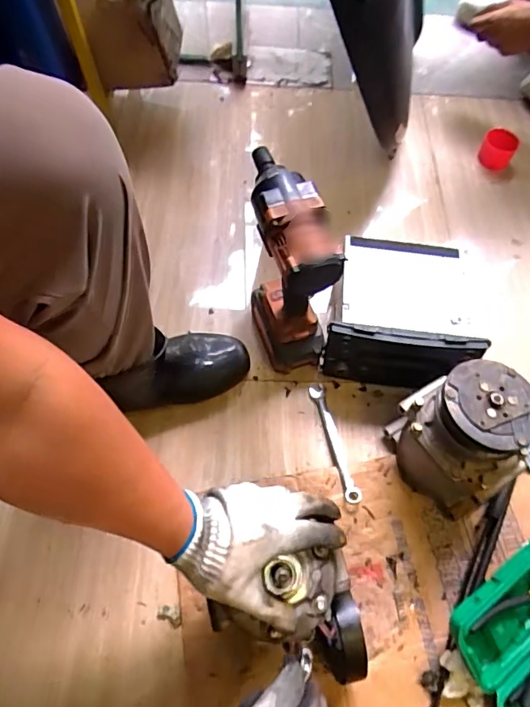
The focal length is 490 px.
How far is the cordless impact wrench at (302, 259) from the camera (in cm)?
64.9
